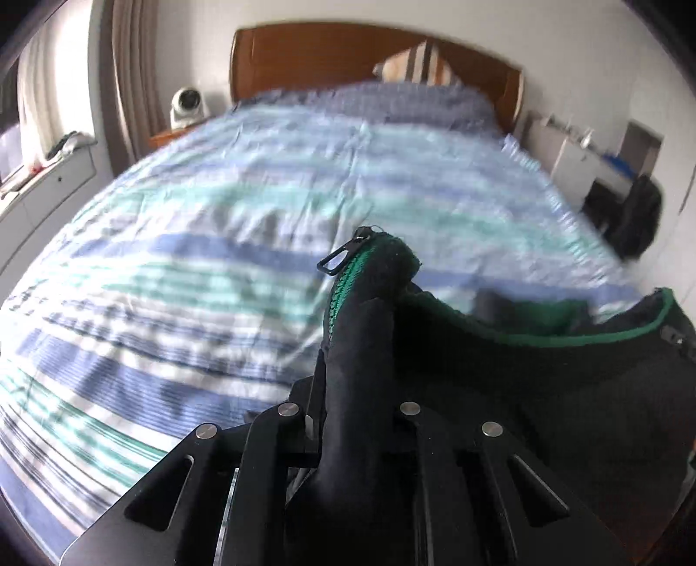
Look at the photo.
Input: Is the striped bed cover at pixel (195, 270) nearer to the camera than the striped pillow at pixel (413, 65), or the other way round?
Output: The striped bed cover
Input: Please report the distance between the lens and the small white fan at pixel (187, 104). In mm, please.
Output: 1243 millimetres
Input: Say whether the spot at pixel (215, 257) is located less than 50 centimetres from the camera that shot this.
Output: Yes
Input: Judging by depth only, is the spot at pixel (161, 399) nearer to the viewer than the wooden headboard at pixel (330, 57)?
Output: Yes
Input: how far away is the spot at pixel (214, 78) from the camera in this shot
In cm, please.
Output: 122.5 centimetres
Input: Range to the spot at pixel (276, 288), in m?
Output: 0.293 metres
